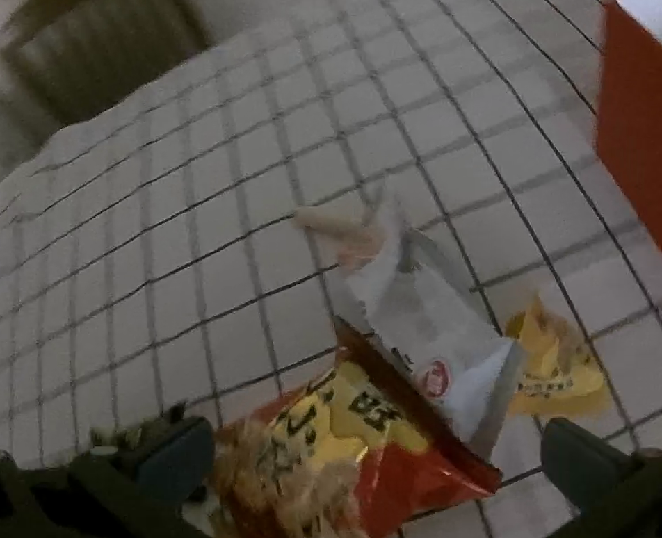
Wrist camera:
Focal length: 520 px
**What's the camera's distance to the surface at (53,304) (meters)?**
It's 0.361 meters away.

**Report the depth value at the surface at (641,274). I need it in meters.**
Roughly 0.222 meters from the viewpoint.

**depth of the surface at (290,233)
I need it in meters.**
Depth: 0.308 meters.

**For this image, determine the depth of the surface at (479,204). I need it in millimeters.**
The depth is 273 millimeters.

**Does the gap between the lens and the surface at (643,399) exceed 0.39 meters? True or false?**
false

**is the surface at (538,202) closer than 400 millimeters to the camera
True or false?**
true

